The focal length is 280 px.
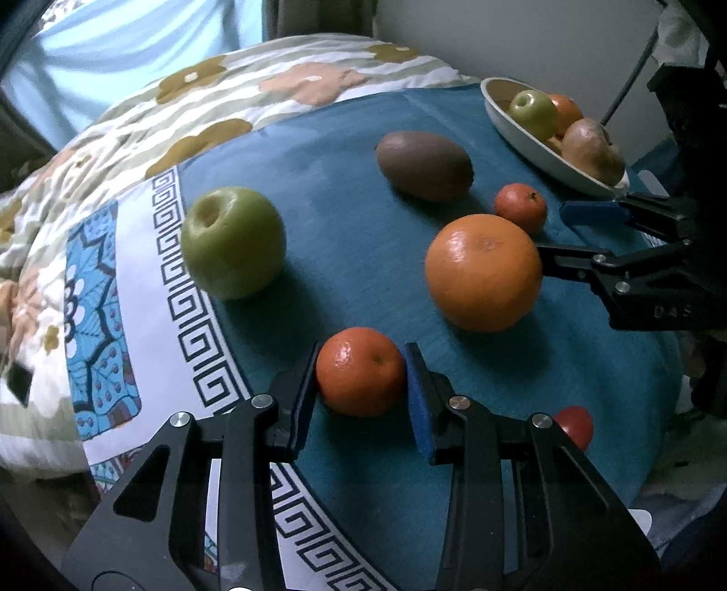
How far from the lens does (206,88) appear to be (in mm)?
586

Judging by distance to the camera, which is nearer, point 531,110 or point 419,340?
point 419,340

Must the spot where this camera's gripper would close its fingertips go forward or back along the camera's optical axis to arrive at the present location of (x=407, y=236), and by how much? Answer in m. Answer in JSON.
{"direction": "forward", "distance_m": 0.030}

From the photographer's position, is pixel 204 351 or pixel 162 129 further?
pixel 162 129

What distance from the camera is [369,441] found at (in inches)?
4.27

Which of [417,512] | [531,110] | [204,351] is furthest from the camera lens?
[531,110]

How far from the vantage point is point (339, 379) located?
0.299 feet

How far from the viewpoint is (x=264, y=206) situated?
114 mm

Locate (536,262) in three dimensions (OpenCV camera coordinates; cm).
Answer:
(7.7, -0.7, 10.6)

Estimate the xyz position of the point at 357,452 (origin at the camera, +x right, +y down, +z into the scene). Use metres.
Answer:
(-0.002, 0.077, 0.106)

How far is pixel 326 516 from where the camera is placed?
0.294 feet

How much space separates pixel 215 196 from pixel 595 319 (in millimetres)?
239

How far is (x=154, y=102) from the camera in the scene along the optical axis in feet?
1.891

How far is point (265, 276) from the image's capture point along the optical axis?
0.395ft

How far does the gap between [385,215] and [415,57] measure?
88.5cm

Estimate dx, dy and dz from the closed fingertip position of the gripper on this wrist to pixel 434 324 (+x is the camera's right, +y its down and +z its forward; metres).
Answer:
(0.037, -0.011, 0.006)

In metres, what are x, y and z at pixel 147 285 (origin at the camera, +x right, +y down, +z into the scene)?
(-0.129, 0.005, 0.132)

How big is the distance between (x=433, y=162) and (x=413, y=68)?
77.8cm

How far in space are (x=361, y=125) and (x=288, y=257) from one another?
0.461 feet

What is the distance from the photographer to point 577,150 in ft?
0.558

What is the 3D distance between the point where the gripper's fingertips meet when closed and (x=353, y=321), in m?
0.015

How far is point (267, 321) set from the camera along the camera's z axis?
13.1 cm

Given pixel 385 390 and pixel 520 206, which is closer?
pixel 385 390

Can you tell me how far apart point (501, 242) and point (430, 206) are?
0.241ft

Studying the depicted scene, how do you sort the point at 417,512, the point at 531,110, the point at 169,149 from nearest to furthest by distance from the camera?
the point at 417,512 < the point at 531,110 < the point at 169,149

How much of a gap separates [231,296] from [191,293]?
3.9cm

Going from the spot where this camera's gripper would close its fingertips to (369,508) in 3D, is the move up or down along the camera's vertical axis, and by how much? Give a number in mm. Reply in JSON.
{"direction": "down", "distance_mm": 67}
